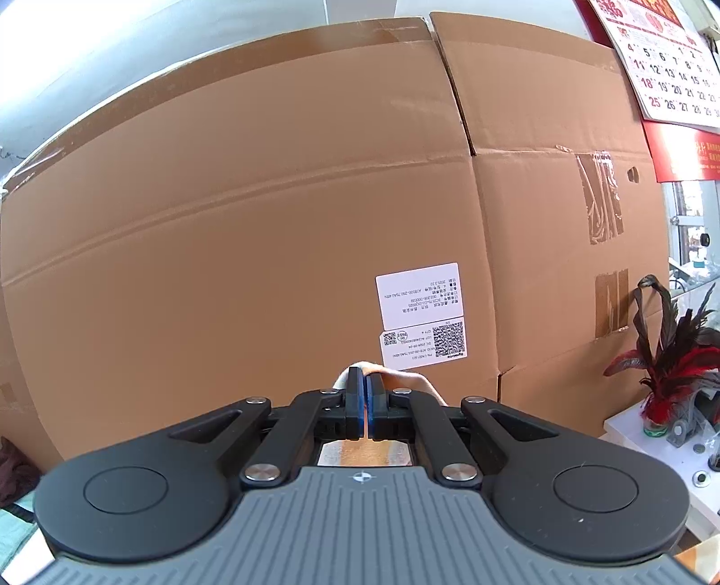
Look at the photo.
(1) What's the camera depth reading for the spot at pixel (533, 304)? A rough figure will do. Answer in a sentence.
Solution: The estimated depth of the spot at pixel (533, 304) from the camera is 0.30 m.
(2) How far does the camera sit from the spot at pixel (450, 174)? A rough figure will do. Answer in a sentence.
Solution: The spot at pixel (450, 174) has a depth from the camera of 0.28 m.
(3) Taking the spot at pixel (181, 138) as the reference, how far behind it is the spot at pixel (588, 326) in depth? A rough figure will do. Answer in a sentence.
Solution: The depth gap between the spot at pixel (181, 138) and the farther spot at pixel (588, 326) is 0.05 m.
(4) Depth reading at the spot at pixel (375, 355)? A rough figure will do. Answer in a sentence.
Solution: From the lens, the spot at pixel (375, 355) is about 0.30 m away.
